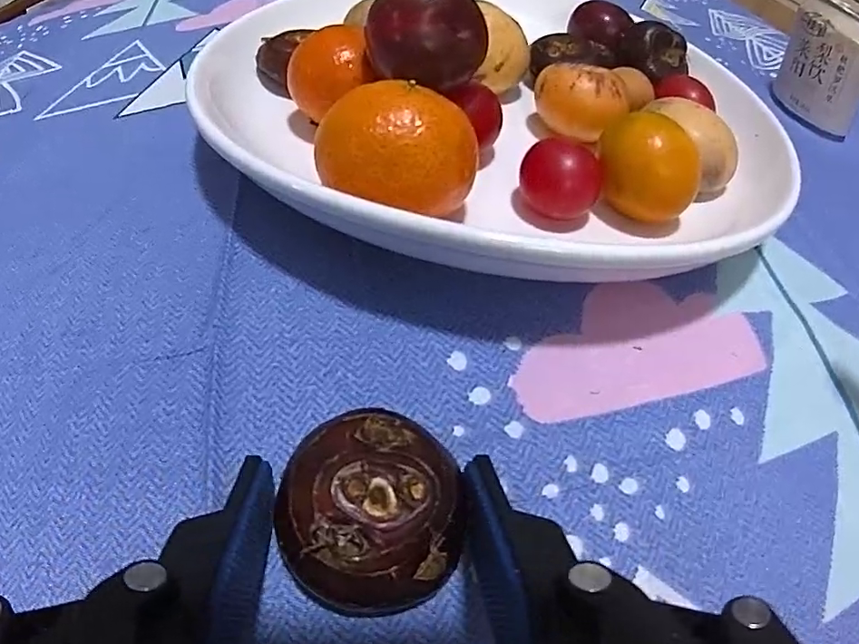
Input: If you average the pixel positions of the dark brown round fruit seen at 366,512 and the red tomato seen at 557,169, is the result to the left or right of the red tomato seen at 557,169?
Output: left
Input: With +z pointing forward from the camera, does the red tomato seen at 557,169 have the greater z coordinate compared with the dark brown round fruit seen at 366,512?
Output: yes
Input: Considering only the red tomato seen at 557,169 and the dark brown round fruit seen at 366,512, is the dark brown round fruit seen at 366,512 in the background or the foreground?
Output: the foreground
